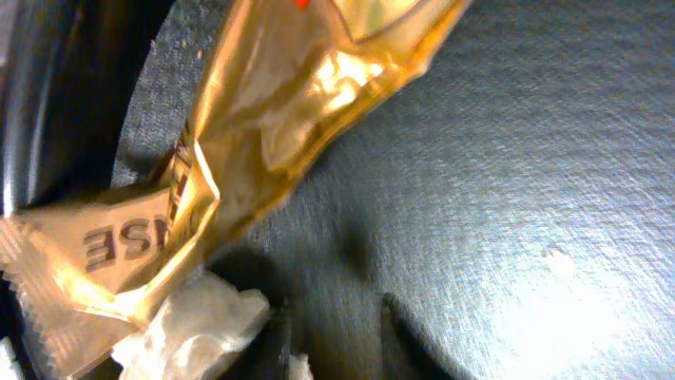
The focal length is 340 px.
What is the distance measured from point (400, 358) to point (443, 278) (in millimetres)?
37

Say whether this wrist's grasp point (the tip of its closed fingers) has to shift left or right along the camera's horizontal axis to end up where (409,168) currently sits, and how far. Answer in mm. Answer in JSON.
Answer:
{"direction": "right", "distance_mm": 19}

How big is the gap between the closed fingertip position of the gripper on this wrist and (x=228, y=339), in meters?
0.03

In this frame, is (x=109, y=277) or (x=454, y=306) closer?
(x=109, y=277)

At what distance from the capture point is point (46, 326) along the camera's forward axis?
8.0cm

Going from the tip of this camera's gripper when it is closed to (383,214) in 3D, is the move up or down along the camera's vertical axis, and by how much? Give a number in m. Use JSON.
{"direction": "up", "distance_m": 0.027}

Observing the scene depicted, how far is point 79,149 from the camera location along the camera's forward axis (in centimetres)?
9.1

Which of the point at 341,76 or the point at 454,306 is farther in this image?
the point at 454,306

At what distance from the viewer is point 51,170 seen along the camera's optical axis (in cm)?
8.9

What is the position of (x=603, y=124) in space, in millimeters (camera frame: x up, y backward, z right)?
(15, -77, 60)

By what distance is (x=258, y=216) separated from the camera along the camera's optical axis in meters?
0.09

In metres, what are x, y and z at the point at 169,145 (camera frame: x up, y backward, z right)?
(0.013, -0.094, -0.046)

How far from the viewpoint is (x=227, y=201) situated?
0.08 metres

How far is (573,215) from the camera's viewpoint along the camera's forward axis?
8.5cm

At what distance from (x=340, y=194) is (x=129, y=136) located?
0.06 m

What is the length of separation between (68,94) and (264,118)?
5.0 cm

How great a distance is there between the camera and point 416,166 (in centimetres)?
8.7

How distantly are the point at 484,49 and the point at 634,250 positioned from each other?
64 mm

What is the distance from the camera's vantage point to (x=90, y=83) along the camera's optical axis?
0.278ft

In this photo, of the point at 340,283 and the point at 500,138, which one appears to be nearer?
the point at 500,138

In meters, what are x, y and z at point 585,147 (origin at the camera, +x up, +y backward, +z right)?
(0.010, -0.079, 0.058)

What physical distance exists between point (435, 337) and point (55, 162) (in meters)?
0.12

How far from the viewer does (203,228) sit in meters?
0.08

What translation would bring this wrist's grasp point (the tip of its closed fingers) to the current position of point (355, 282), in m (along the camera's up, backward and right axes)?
(0.006, -0.007, 0.006)

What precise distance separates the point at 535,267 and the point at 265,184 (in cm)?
7.5
